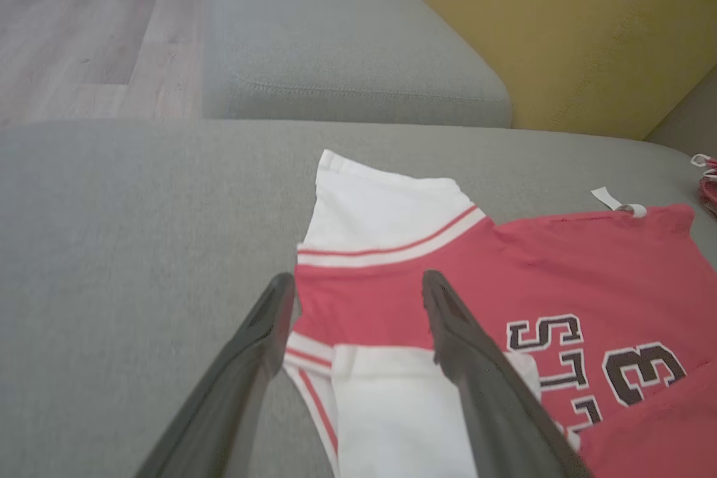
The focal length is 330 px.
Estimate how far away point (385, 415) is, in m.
0.178
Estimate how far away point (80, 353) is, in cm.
17.7
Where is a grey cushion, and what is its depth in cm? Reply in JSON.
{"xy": [331, 60], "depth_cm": 51.1}
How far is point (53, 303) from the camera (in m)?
0.191
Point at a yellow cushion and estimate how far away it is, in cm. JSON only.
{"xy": [599, 62], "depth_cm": 53.0}
